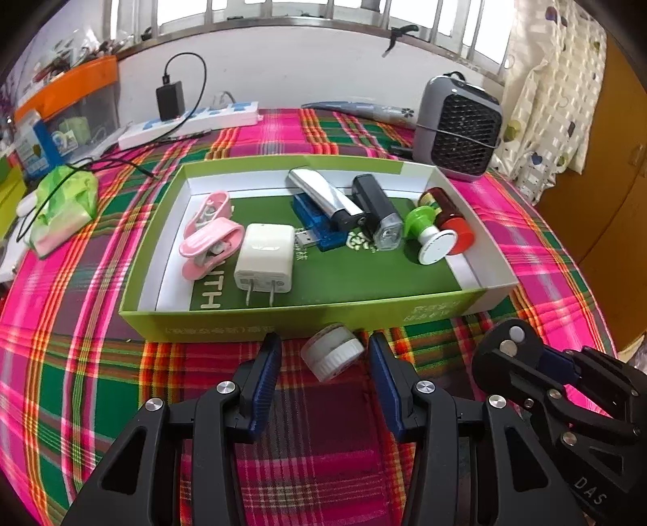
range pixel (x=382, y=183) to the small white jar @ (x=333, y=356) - 18 centimetres
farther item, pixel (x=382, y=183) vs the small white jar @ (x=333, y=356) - pixel (x=382, y=183)
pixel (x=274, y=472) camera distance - 9 centimetres
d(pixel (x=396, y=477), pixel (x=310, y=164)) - 23 centimetres
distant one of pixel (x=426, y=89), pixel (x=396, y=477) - pixel (x=426, y=89)
